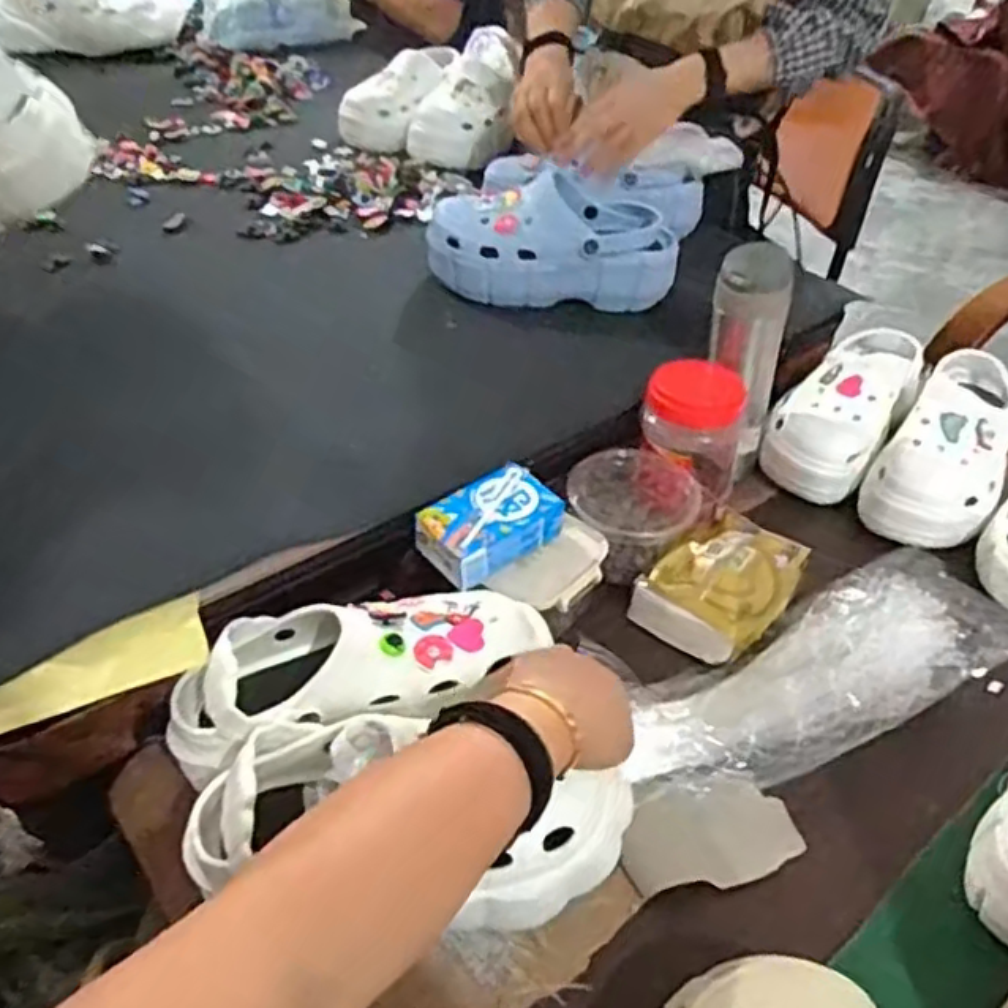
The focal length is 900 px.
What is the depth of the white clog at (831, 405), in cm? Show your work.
Opposite edges: (895, 328), (786, 492)
Real size ≈ 20.2 cm
Size in the image = √((895 - 786)² + (492 - 328)²) = 197 px
Distance = focal length × real size / size in the image = 900 × 20.2 / 197 = 92.3 cm
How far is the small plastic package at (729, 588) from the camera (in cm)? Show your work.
Opposite edges: (746, 518), (680, 652)
Real size ≈ 12.6 cm
Size in the image = √((746 - 680)² + (652 - 518)²) = 149 px
Distance = focal length × real size / size in the image = 900 × 12.6 / 149 = 76.1 cm
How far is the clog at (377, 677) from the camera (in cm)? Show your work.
Opposite edges: (164, 737), (540, 616)
Real size ≈ 27.8 cm
Size in the image = √((540 - 164)² + (737 - 616)²) = 395 px
Distance = focal length × real size / size in the image = 900 × 27.8 / 395 = 63.3 cm
